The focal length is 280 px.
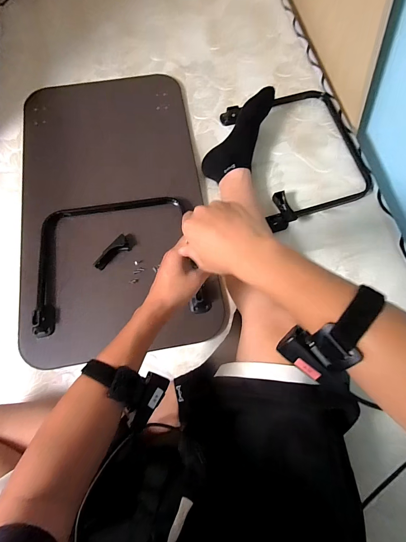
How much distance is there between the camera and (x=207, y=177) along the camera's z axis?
65.6cm

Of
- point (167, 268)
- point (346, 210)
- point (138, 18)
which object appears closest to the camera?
point (167, 268)

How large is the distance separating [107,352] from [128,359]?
2.7cm

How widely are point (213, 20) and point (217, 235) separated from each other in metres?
0.879

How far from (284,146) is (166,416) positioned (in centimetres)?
62.0

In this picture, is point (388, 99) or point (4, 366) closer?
point (4, 366)

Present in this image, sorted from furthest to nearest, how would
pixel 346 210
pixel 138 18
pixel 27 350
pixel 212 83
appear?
pixel 138 18
pixel 212 83
pixel 346 210
pixel 27 350

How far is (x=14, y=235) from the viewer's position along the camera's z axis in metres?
0.604

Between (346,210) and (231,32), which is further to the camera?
(231,32)

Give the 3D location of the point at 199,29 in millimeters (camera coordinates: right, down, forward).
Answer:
(-10, -708, 826)

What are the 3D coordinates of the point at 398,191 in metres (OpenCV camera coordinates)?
(0.435, -0.178, 0.628)

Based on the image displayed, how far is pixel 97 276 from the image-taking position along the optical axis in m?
0.572

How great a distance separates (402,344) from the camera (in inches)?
8.29

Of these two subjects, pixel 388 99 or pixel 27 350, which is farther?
pixel 388 99

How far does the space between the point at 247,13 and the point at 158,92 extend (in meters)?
0.371

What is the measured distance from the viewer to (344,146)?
25.13 inches

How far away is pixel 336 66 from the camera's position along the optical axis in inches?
28.84

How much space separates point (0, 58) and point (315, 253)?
993mm

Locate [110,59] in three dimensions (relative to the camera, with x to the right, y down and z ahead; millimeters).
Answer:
(-261, -597, 795)

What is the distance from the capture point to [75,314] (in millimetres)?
553

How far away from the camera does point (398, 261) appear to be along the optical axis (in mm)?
554

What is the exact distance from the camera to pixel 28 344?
0.525m

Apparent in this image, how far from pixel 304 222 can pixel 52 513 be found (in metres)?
0.589
